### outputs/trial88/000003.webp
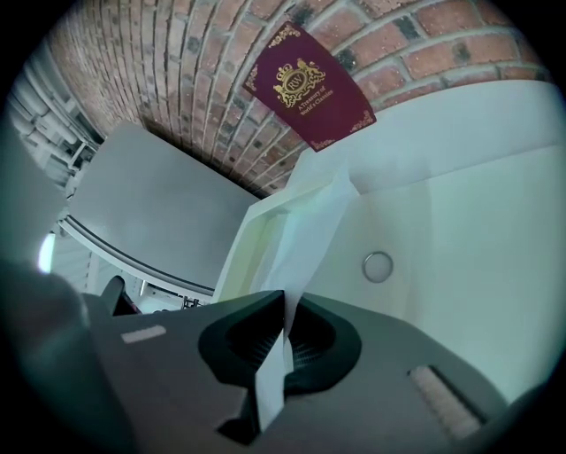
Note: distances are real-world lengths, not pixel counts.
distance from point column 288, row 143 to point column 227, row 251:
49.2 cm
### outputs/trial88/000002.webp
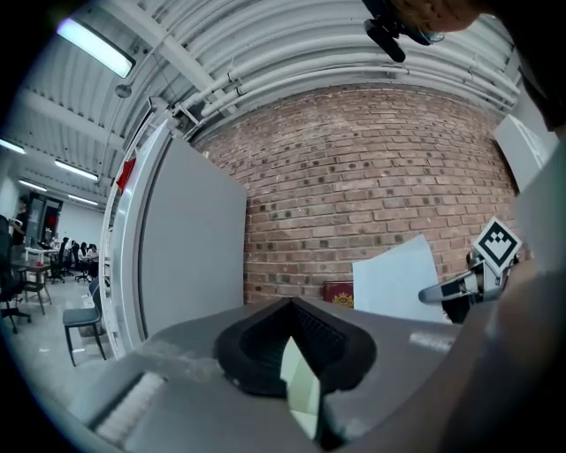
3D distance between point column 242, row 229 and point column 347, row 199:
57.2 cm
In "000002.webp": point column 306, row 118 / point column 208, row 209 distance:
93.5 cm
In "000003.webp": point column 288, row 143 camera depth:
35.9 cm
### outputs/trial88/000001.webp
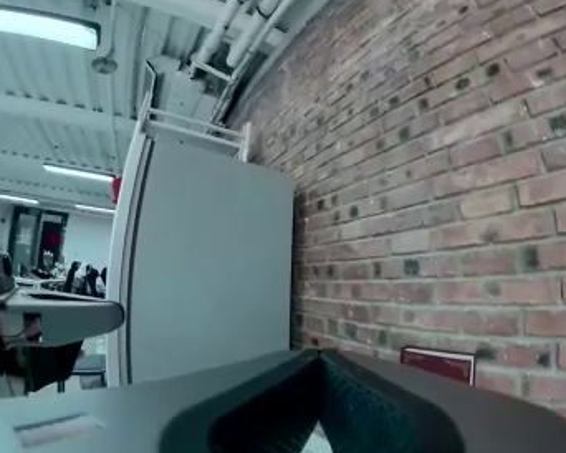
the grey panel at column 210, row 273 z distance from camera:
70.4 cm
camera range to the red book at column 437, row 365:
38.3 cm
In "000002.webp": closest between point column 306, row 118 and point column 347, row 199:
point column 347, row 199
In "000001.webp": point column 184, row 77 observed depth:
175.4 cm
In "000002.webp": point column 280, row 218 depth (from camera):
73.6 cm
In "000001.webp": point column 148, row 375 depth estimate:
56.5 cm
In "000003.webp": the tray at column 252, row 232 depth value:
24.9 cm
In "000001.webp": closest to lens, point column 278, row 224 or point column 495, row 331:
point column 495, row 331
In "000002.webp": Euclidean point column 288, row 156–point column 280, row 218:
41.8 cm
